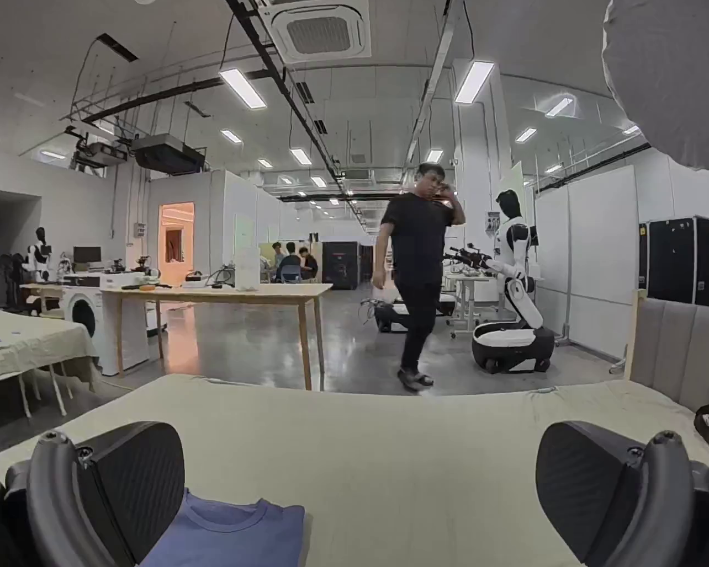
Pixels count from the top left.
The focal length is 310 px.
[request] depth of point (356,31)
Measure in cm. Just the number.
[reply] 249.9
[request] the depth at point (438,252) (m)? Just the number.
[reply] 2.256
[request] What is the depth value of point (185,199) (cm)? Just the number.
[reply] 677.2
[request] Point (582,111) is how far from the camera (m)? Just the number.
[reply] 5.808
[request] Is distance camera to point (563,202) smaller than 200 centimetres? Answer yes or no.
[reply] no
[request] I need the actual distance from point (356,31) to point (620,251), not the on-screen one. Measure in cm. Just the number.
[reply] 330.6
